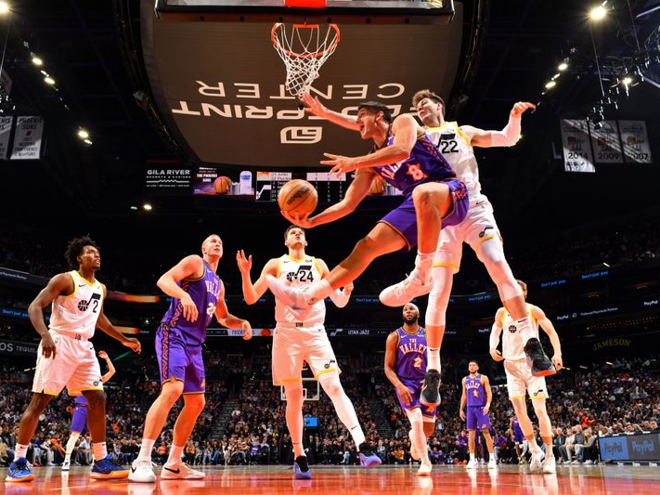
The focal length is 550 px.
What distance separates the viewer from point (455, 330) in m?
33.7

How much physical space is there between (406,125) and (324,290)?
1374mm

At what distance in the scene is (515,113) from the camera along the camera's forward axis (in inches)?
203

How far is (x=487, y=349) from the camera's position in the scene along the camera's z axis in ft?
116

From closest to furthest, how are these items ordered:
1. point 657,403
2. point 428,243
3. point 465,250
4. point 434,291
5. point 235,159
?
point 428,243 → point 434,291 → point 235,159 → point 657,403 → point 465,250

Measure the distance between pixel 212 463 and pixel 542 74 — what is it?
19986 millimetres

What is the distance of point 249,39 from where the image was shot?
1097 centimetres

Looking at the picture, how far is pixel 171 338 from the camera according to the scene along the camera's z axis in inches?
217

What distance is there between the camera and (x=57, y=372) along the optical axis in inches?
225

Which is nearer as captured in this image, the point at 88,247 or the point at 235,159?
the point at 88,247

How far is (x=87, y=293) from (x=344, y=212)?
3331 millimetres

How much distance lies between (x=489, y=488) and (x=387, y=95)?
9739mm

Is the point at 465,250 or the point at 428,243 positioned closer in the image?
the point at 428,243

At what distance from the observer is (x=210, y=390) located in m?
30.4

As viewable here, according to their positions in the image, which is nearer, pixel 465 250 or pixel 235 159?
pixel 235 159

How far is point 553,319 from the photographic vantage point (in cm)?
3114

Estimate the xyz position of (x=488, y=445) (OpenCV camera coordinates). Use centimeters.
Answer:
(328, 409, 1148)

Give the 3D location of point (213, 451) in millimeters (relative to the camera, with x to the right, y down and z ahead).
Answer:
(-4605, 8100, 21744)

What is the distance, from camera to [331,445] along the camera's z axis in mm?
22477

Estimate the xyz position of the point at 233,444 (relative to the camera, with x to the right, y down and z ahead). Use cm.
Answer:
(-390, 795, 2217)

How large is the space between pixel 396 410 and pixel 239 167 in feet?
57.6

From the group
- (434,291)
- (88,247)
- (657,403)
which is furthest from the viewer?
(657,403)

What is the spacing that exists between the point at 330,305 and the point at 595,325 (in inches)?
614
